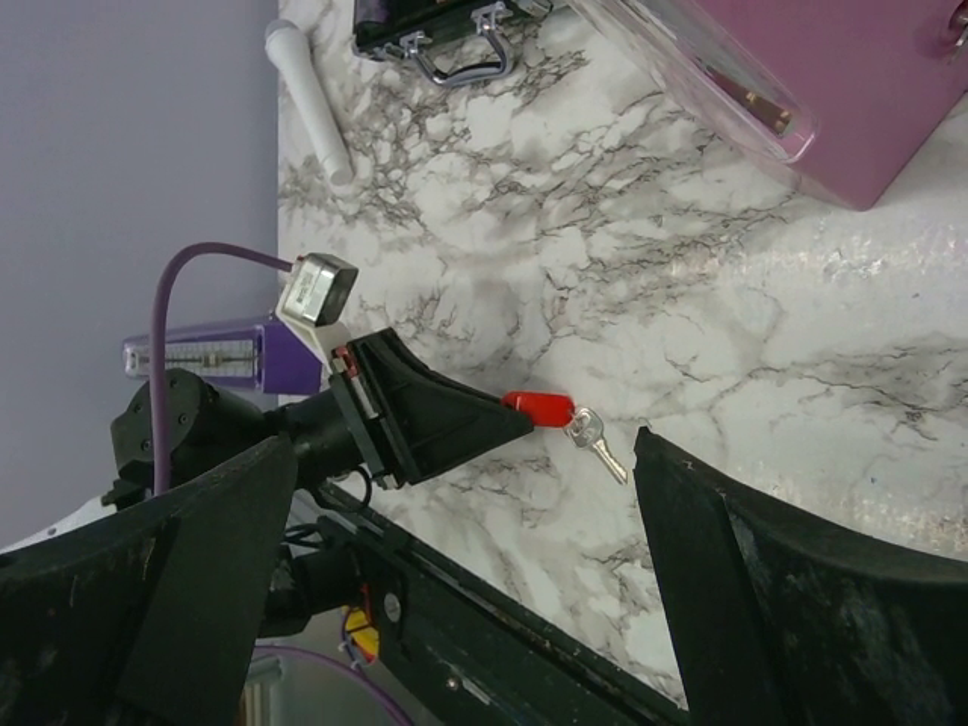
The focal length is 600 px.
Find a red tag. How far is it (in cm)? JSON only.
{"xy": [549, 409], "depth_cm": 38.9}
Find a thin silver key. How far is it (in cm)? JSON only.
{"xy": [586, 430], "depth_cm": 38.4}
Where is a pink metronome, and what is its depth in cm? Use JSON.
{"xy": [828, 89], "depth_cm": 19.4}
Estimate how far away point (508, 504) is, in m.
0.449
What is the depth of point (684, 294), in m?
0.324
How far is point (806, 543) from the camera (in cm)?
7.6
